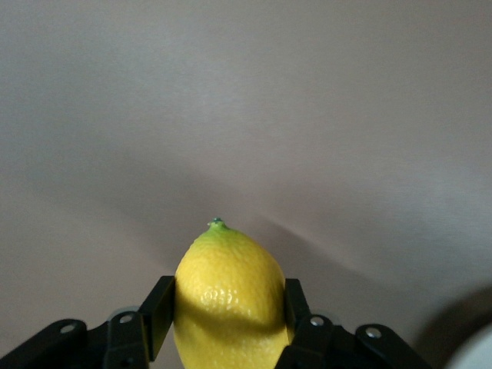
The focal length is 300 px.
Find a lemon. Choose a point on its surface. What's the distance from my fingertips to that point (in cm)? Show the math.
Where the fingertips would meet: pixel (229, 300), depth ≈ 16.4 cm
Lemon: pixel (229, 320), depth ≈ 12.9 cm
Ahead = object depth - fingertip depth = 12.9 - 16.4 = -3.5 cm
Right of the fingertips ≈ 0.2 cm
Down from the fingertips ≈ -0.4 cm
Total distance = √(ahead² + right² + down²) = √((-3.5)² + 0.2² + (-0.4)²) = 3.5 cm
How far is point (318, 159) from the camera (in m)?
0.231
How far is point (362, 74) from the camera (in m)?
0.219
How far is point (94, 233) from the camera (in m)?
0.265
